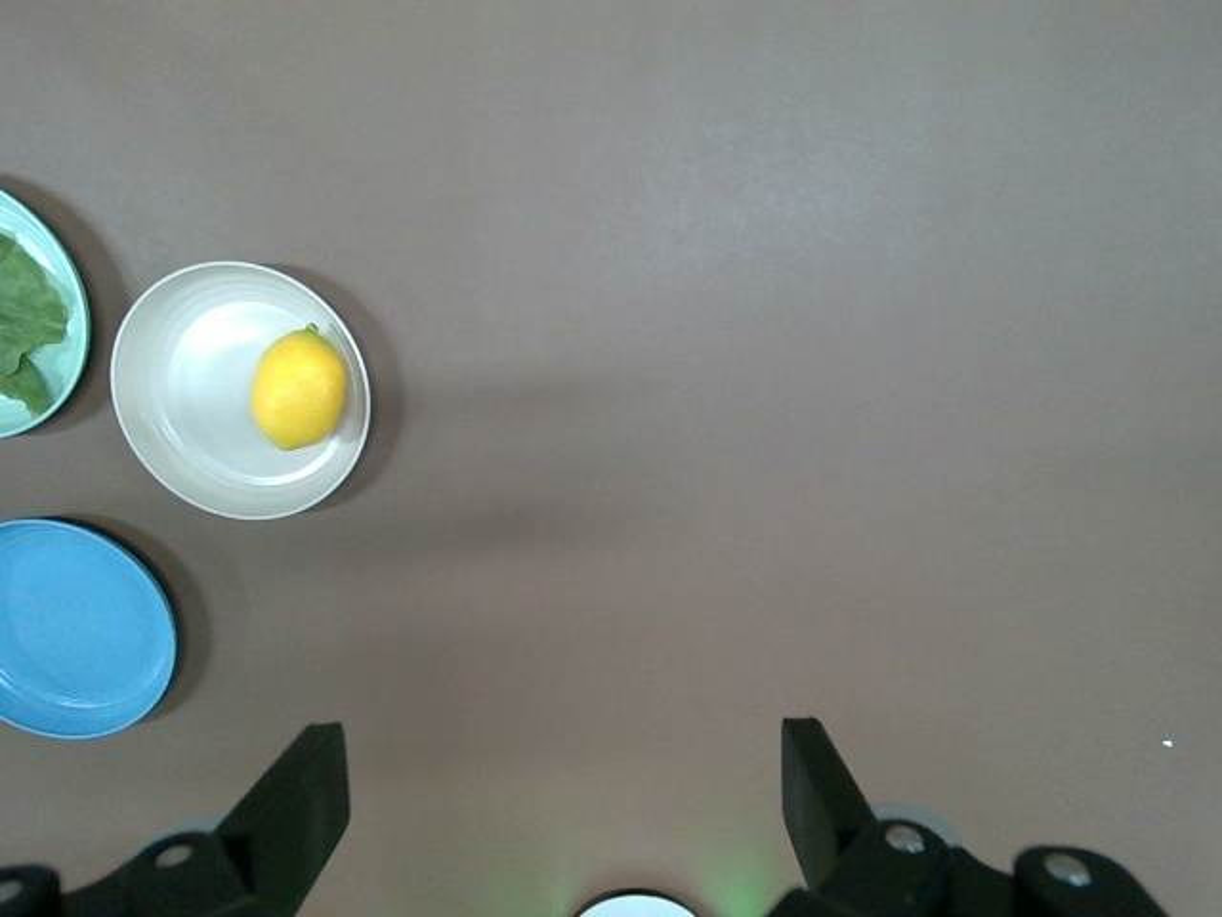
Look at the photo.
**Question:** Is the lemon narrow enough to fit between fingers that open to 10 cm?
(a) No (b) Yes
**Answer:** b

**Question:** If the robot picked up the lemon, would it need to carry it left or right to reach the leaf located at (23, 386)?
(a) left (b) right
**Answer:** a

